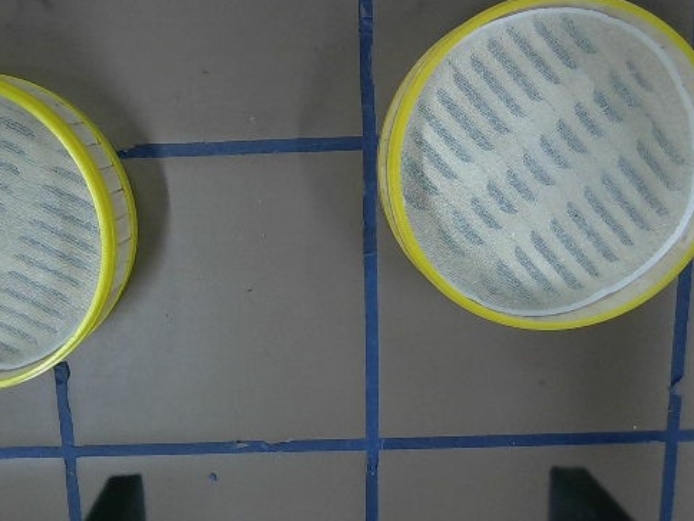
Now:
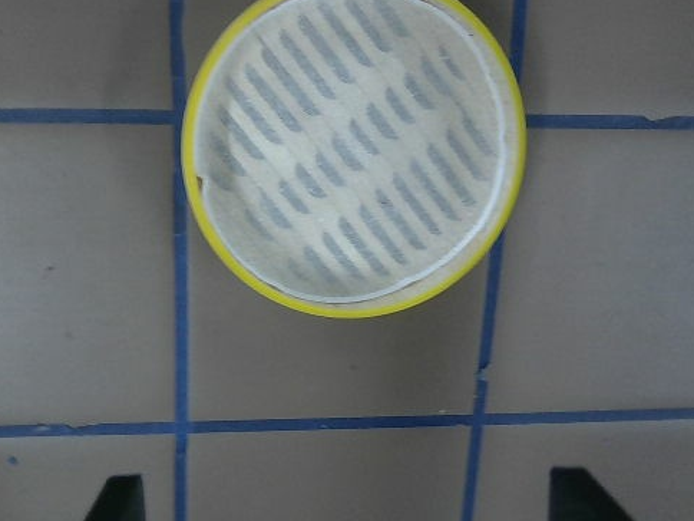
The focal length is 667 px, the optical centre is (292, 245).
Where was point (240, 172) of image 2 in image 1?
[433, 192]
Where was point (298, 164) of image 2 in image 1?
[490, 181]
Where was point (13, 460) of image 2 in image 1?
[213, 476]
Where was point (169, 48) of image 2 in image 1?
[360, 79]
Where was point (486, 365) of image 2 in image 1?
[680, 378]
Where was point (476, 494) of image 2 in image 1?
[673, 514]
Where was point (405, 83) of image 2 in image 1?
[593, 98]
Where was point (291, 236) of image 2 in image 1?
[483, 251]
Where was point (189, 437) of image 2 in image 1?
[381, 453]
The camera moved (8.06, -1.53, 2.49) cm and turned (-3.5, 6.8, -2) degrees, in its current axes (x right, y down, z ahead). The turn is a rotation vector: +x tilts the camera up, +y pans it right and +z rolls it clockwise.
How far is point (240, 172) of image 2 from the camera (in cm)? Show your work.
Same point in image 1: (433, 192)
Lens distortion: small
Corrected for the turn = (433, 192) rotated by (3.5, -6.8, 2) degrees = (355, 156)
Parallax in x = 355 − 240 = 115 px
Pixels from centre = 355 − 292 = 63 px
Depth = (focal length × move right − pixels from centre × move ahead) ÷ parallax = (667 × 8.06 − 63 × 2.49) ÷ 115 = (5376.02 − 156.87) ÷ 115 = 5219.15 ÷ 115 = 45.4 cm
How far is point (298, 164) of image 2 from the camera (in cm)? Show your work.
Same point in image 1: (490, 181)
Lens distortion: small
Corrected for the turn = (490, 181) rotated by (3.5, -6.8, 2) degrees = (410, 147)
Parallax in x = 410 − 298 = 112 px
Pixels from centre = 410 − 292 = 118 px
Depth = (focal length × move right − pixels from centre × move ahead) ÷ parallax = (667 × 8.06 − 118 × 2.49) ÷ 112 = (5376.02 − 293.82) ÷ 112 = 5082.2 ÷ 112 = 45.4 cm
